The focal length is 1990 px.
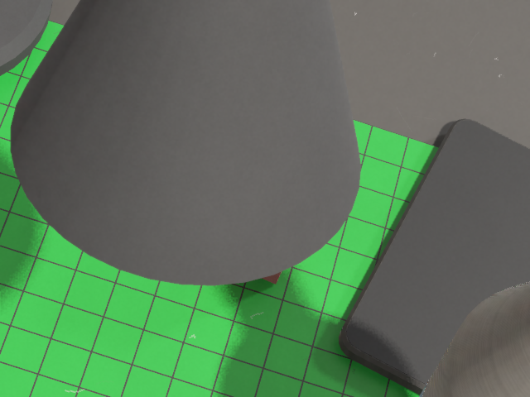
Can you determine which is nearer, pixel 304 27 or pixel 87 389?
pixel 304 27

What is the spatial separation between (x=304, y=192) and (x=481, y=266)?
0.355 metres

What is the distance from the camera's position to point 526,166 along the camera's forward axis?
90.6 centimetres

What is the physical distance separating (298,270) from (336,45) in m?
0.341

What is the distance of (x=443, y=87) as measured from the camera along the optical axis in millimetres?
935

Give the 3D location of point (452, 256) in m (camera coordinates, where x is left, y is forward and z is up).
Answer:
(-0.082, 0.870, -0.026)

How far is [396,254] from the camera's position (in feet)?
2.838

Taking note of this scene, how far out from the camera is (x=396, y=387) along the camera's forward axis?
83.9cm

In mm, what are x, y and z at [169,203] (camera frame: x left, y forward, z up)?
(25, 515, -1)

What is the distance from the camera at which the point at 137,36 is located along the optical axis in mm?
498

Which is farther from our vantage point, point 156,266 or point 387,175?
point 387,175

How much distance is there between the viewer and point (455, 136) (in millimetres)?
907

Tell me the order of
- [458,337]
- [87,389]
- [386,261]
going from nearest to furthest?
[458,337] → [87,389] → [386,261]

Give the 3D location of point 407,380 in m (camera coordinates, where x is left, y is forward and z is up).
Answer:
(-0.060, 0.833, -0.076)

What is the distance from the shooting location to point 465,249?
874 mm

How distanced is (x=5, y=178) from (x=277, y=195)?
0.354 m

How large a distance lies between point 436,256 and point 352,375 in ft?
0.228

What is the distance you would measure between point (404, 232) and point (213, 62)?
1.274 ft

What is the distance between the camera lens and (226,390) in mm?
821

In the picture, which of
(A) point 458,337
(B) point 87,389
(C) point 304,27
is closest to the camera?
(C) point 304,27

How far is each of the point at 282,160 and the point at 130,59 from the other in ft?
0.159

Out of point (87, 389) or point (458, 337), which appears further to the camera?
point (87, 389)

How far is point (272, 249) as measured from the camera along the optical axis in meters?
0.530
